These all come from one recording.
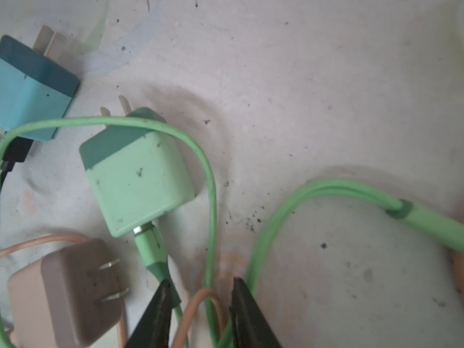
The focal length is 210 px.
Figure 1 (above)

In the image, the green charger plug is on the left.
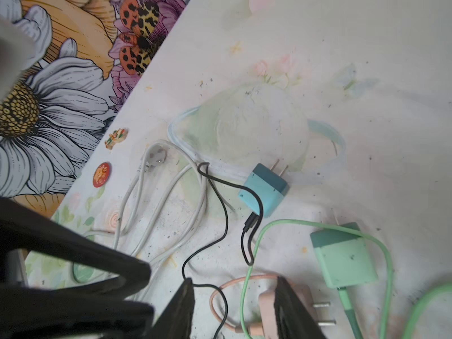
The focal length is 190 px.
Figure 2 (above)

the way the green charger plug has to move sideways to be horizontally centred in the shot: left.
